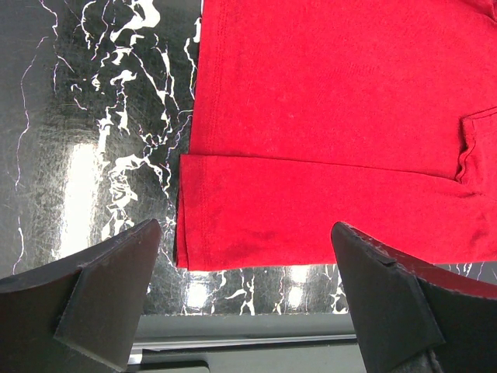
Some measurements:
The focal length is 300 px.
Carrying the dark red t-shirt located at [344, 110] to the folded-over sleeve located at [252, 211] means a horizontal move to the left in the frame.
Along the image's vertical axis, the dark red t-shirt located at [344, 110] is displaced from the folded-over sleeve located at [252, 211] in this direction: up.
